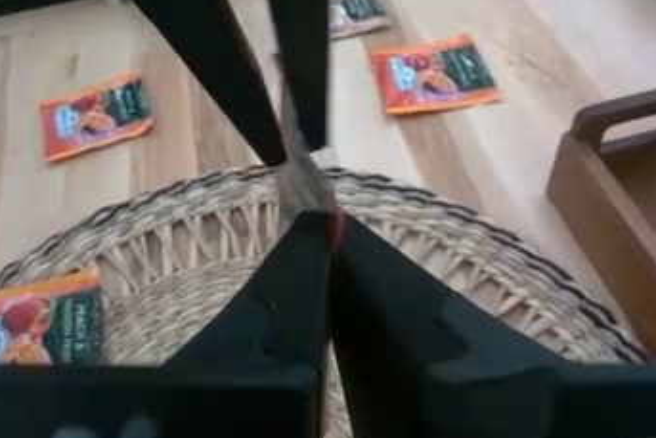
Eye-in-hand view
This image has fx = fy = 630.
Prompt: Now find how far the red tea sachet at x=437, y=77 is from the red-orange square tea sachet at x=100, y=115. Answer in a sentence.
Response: The 3D distance between the red-orange square tea sachet at x=100, y=115 and the red tea sachet at x=437, y=77 comes to 23.2 centimetres.

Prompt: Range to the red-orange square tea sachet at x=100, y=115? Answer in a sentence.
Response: From the viewpoint of this photo, the red-orange square tea sachet at x=100, y=115 is 43.5 centimetres away.

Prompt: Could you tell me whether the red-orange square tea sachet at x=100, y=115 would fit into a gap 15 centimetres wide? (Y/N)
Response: Y

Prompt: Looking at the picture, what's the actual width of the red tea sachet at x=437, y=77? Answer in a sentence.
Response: In reality, the red tea sachet at x=437, y=77 is 7.5 centimetres wide.

